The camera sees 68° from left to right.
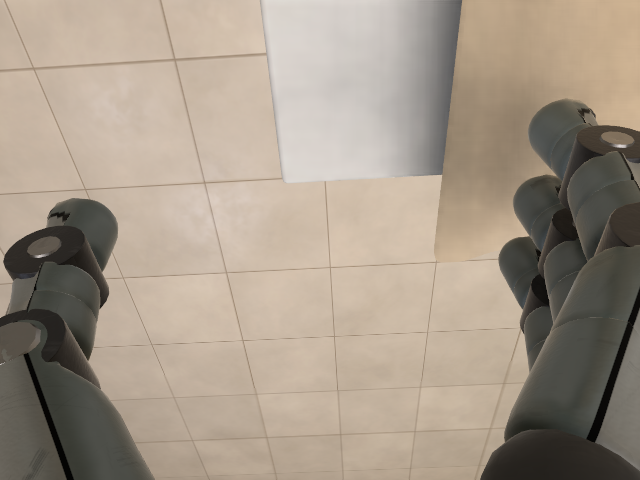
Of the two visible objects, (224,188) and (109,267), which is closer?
(224,188)

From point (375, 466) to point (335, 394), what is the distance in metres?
0.572

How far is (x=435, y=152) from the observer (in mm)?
166

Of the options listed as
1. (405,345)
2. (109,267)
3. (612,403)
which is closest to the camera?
(612,403)

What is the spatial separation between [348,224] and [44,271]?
3.859 ft

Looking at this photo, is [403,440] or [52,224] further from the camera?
[403,440]

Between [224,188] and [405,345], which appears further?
[405,345]

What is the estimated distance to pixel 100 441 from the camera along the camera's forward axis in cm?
6.7

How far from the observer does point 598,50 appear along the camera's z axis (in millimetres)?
117

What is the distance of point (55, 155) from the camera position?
1.128 m

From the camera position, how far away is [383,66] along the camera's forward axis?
147 mm

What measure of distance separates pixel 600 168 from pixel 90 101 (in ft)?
3.778

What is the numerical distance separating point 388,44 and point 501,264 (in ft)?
0.240

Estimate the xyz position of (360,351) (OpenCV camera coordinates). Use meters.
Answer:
(0.136, 0.373, 1.590)

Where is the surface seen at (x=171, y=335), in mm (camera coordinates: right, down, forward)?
(-479, 308, 1531)

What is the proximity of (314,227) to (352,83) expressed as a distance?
111.8 centimetres

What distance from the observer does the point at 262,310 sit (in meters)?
1.463

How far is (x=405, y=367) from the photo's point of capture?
5.399ft

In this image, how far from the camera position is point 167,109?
1061 mm

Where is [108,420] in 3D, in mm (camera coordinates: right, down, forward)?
(-32, 27, 72)

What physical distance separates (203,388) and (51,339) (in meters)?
1.750

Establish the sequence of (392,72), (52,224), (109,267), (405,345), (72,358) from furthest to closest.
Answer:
(405,345)
(109,267)
(392,72)
(52,224)
(72,358)

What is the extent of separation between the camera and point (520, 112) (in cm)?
13.1
